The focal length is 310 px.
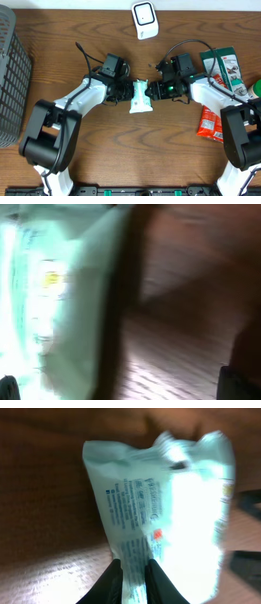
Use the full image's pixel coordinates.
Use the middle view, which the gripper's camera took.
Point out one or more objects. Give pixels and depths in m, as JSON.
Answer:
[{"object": "packet", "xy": [38, 287], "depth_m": 0.103}]

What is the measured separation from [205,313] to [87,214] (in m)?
0.052

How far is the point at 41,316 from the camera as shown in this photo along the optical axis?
106mm

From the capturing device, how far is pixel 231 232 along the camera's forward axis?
0.098 m

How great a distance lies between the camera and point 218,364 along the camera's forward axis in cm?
10.6

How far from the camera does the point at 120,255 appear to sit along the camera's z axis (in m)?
0.117

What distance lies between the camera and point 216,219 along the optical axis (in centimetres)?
10.0

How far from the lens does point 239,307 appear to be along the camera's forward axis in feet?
0.330

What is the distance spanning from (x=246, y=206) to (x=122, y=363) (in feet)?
0.237

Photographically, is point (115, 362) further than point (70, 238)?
Yes

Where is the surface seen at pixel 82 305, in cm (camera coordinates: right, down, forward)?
(-1.7, 0.1, 10.7)

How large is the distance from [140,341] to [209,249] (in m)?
0.042

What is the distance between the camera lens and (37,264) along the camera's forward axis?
102 mm

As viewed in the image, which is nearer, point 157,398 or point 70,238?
point 70,238

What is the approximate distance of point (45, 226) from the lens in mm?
99

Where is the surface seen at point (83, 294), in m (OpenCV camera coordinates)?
(-0.016, -0.003, 0.105)

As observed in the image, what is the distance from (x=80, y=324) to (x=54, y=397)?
3.0 centimetres
